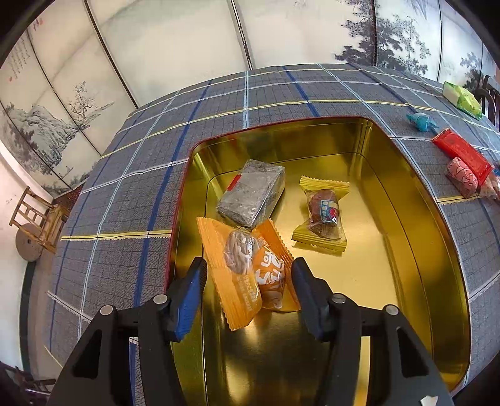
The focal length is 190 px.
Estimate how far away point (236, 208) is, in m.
0.142
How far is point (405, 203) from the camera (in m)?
0.120
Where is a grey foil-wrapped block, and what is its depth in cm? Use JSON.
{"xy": [249, 200], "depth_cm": 14.4}
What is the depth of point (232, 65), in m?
0.540
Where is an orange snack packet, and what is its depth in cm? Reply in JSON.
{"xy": [273, 259], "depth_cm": 11.1}
